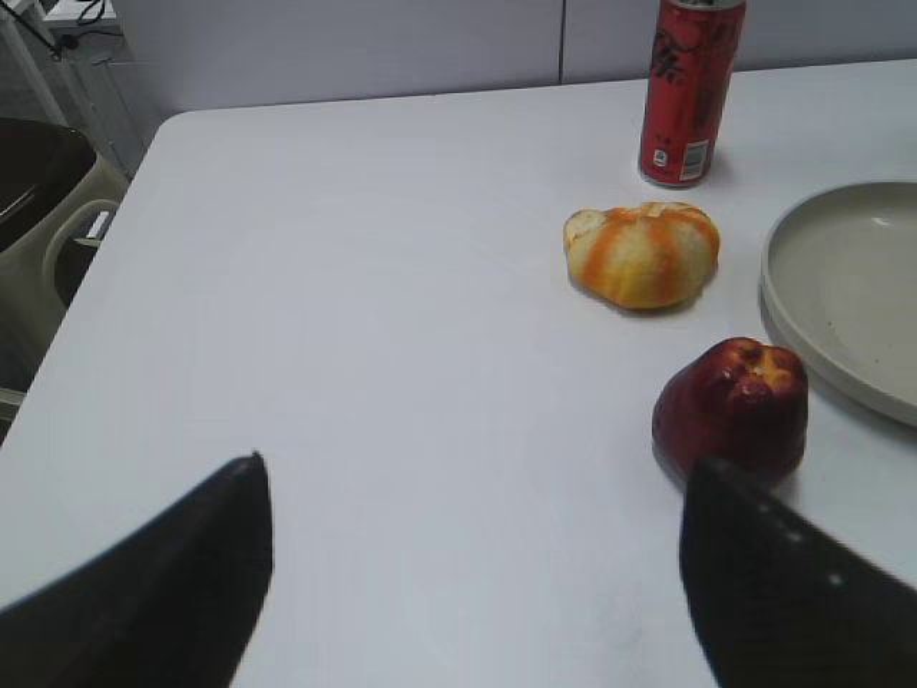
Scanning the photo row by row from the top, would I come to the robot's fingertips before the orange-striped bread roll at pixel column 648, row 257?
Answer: no
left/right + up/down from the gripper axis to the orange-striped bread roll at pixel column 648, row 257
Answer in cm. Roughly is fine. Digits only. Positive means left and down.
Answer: (-11, 5)
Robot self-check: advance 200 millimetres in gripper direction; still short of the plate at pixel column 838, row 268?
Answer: yes
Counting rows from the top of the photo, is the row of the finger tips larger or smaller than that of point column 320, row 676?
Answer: smaller
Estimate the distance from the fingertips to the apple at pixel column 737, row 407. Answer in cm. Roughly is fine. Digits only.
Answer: 24
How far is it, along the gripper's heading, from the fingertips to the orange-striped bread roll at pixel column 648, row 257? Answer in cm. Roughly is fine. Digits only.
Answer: 32
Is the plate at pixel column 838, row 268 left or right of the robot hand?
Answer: right
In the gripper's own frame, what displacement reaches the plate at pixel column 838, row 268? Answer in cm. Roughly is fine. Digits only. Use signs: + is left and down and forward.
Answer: (-25, 6, 35)
